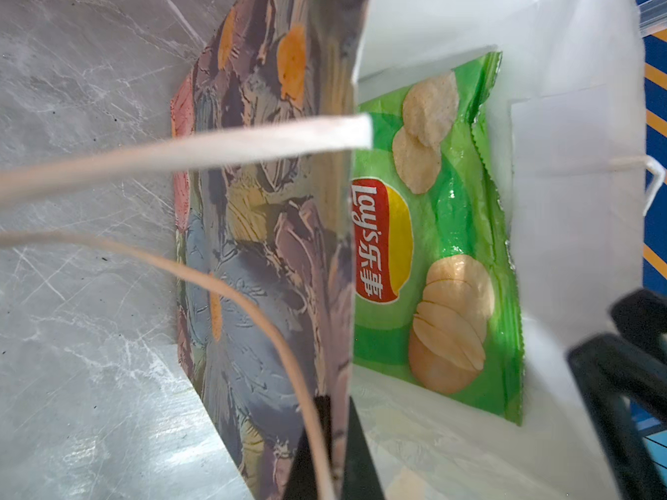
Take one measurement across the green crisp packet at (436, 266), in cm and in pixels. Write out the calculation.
Real size ≈ 17.0 cm
Edges: (432, 77), (439, 391)
Size in the image = √((439 − 432)² + (391 − 77)²) = 314 px
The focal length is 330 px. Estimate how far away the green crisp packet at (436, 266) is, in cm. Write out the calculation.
Depth = focal length × real size / size in the image = 330 × 17.0 / 314 = 17.9 cm
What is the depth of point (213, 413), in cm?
17.8
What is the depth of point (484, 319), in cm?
18.0
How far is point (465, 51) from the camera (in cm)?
17.4
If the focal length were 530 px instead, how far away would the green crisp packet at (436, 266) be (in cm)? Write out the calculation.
Depth = focal length × real size / size in the image = 530 × 17.0 / 314 = 28.7 cm
